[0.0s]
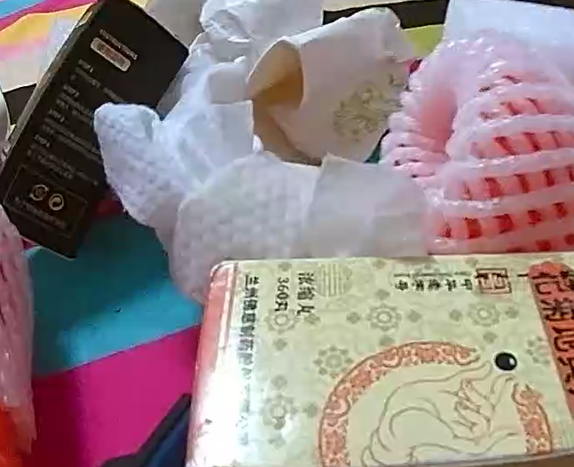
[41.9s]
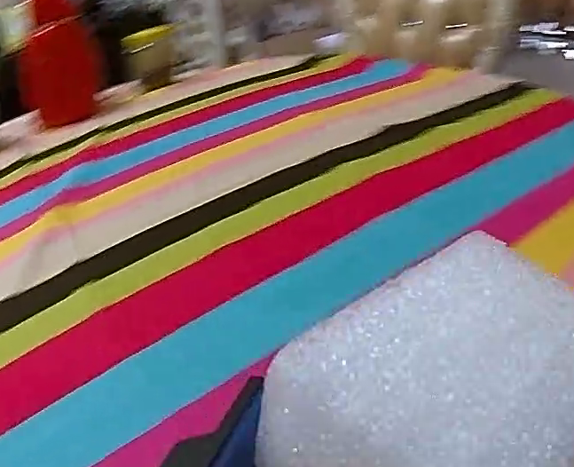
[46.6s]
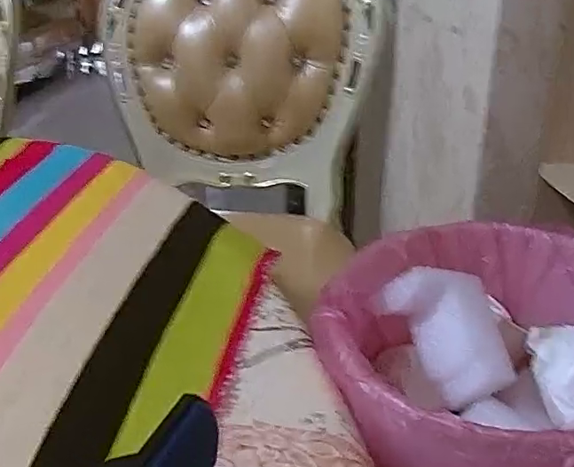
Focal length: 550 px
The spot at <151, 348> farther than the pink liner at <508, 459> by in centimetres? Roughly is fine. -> 10 centimeters.
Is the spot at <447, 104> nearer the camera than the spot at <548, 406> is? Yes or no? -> No.
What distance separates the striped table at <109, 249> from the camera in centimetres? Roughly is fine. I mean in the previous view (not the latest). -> 47 centimeters.
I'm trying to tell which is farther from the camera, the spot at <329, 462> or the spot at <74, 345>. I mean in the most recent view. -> The spot at <74, 345>.
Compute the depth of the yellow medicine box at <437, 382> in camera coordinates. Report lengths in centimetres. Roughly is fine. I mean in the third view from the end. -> 10 centimeters.
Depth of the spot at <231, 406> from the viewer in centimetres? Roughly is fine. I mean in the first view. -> 10 centimeters.
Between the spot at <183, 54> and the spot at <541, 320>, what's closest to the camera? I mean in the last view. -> The spot at <541, 320>.
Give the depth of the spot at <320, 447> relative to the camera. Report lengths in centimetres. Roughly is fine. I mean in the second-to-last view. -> 10 centimeters.
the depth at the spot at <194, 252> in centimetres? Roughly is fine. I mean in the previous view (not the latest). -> 44 centimeters.
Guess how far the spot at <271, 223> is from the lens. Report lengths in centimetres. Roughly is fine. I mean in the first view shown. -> 13 centimeters.
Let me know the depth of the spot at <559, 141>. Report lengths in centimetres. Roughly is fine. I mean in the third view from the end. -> 12 centimeters.
